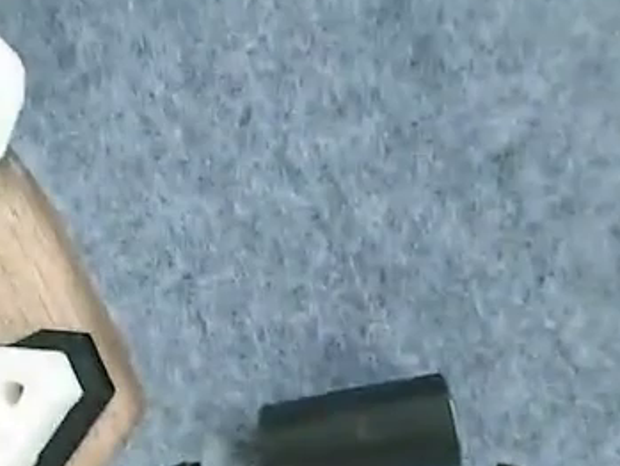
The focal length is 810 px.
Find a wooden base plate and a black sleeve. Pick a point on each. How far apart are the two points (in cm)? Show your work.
Wooden base plate: pixel (34, 297), depth: about 16.1 cm
Black sleeve: pixel (361, 433), depth: about 13.8 cm
Difference across the image: about 6.7 cm
Depth difference = 16.1 - 13.8 = 2.3 cm
Total distance = sqrt(difference across the image^2 + depth difference^2) = sqrt(6.7^2 + 2.3^2) = 7.1 cm
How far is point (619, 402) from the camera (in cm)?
14.9
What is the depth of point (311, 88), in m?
0.154
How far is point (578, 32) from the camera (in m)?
0.151
